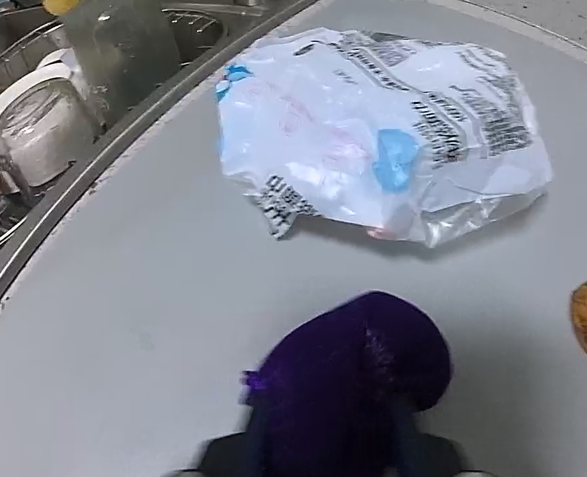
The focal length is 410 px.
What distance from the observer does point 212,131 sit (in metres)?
0.207

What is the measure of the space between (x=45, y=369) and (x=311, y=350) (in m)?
0.109

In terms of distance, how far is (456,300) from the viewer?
14.2 cm

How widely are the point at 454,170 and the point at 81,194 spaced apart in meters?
0.175

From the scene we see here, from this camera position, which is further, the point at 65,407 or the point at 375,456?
the point at 65,407

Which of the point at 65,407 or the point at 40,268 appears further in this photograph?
the point at 40,268

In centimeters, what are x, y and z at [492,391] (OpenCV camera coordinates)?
(6.8, 5.1, 12.1)

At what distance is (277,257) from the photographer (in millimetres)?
158

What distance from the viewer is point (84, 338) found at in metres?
0.144

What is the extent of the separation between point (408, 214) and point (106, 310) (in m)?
0.119

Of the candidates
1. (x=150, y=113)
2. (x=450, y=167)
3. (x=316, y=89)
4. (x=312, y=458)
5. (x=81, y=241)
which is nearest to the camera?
(x=312, y=458)

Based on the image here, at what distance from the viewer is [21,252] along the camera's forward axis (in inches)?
6.63

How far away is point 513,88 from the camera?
14.1 cm

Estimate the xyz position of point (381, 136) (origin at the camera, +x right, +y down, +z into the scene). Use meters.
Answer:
(0.027, -0.033, 0.126)

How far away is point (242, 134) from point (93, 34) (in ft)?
0.646

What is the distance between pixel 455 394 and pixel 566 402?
0.149 feet

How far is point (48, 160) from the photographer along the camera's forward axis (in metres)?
0.257

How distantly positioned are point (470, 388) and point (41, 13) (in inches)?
28.84

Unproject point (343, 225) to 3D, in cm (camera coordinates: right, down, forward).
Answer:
(2.0, -0.5, 16.5)

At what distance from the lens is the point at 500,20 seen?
0.954 ft

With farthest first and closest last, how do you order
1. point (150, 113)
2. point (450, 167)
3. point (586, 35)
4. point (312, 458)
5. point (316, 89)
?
point (586, 35), point (150, 113), point (316, 89), point (450, 167), point (312, 458)

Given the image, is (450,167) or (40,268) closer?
(450,167)

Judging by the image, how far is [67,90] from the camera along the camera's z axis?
0.253m
